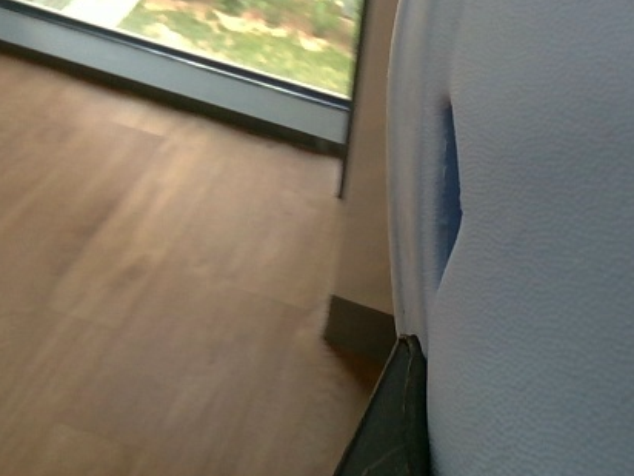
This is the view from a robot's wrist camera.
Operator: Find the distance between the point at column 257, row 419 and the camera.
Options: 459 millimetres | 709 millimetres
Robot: 709 millimetres
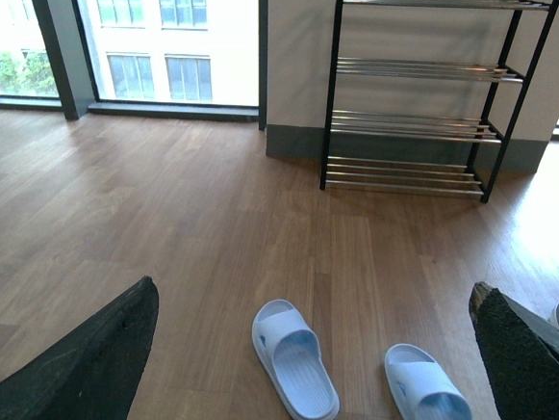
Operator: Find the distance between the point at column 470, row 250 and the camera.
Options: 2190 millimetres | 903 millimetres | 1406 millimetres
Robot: 903 millimetres
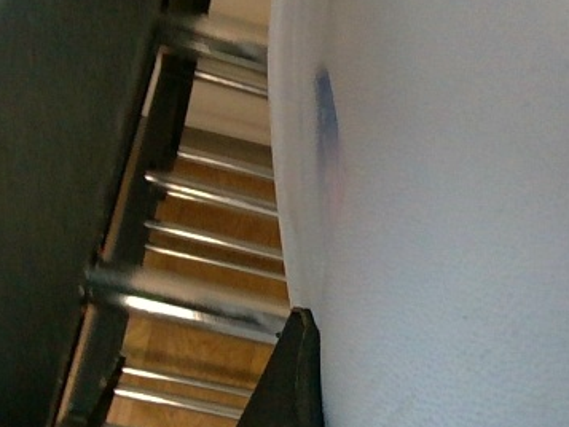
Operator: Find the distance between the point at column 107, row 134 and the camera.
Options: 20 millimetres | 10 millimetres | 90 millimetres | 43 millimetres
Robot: 90 millimetres
